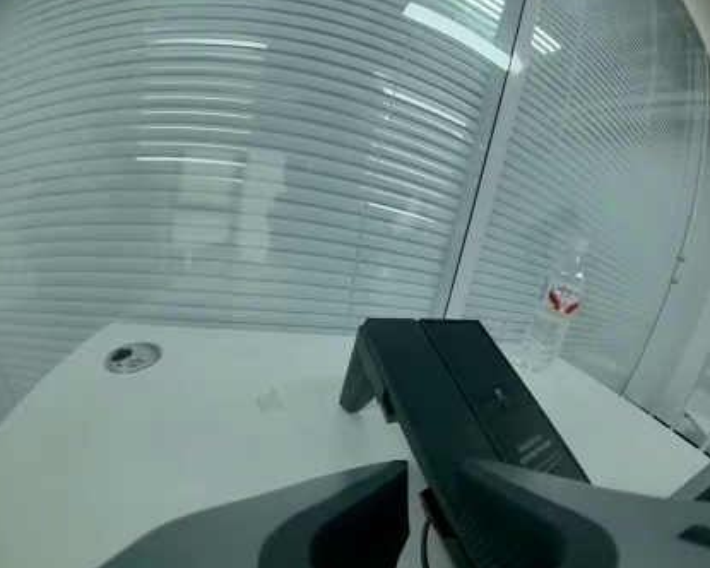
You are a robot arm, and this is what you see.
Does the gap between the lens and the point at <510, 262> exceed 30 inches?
No
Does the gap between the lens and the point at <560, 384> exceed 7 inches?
Yes
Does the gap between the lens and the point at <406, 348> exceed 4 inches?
Yes
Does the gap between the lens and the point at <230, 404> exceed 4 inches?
Yes
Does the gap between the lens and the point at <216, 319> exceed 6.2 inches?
Yes
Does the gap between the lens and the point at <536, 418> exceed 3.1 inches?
Yes
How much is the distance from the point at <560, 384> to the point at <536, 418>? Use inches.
Between the point at <560, 384> and the point at <536, 418>, the distance is 10.9 inches.
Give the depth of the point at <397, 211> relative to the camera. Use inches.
The point at <397, 211> is at a depth of 15.8 inches.
